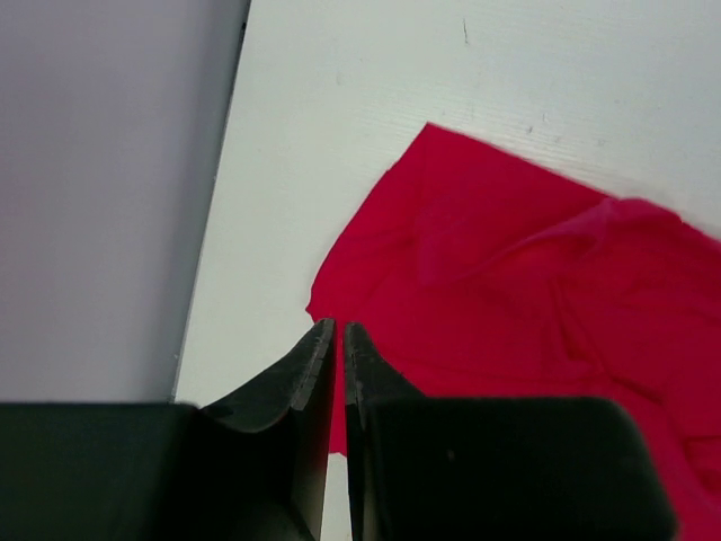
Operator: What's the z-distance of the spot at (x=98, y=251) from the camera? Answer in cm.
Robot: 37.7 centimetres
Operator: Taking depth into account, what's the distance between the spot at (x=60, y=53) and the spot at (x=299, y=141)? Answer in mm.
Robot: 182 millimetres
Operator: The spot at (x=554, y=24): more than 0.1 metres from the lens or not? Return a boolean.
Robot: True
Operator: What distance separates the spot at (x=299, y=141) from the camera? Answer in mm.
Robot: 396 millimetres
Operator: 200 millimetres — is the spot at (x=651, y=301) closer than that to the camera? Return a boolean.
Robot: False
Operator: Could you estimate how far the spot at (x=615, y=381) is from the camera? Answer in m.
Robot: 0.335 metres
